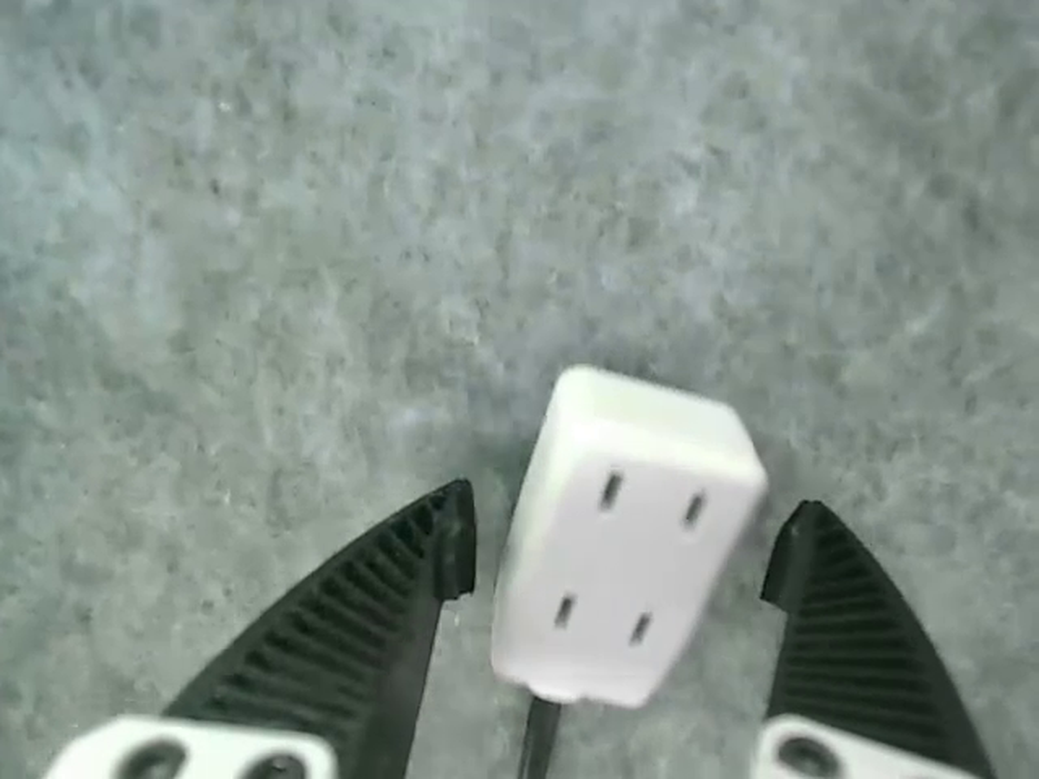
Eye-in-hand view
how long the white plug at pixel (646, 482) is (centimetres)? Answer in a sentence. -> Judging from the image, the white plug at pixel (646, 482) is about 5.3 cm long.
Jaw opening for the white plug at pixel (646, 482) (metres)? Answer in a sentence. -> The estimated width of the white plug at pixel (646, 482) is 0.031 m.
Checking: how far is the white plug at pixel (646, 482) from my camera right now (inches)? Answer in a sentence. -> From the lens, the white plug at pixel (646, 482) is about 4.0 in away.
